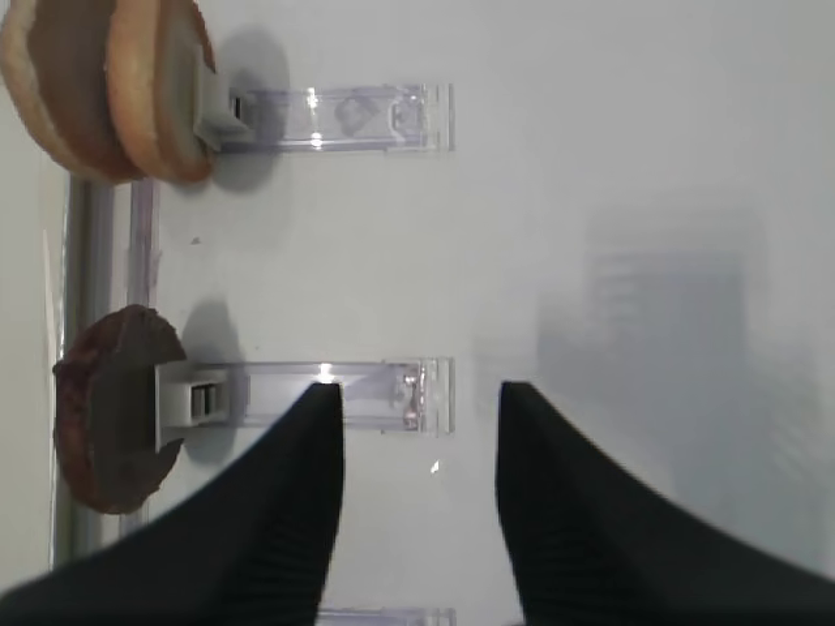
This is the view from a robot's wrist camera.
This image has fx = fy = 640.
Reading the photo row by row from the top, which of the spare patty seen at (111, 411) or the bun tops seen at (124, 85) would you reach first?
the bun tops

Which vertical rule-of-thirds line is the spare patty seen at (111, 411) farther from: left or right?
right

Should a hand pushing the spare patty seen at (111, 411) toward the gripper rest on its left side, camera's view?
yes

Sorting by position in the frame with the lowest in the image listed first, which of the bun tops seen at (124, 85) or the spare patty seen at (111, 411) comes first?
the spare patty

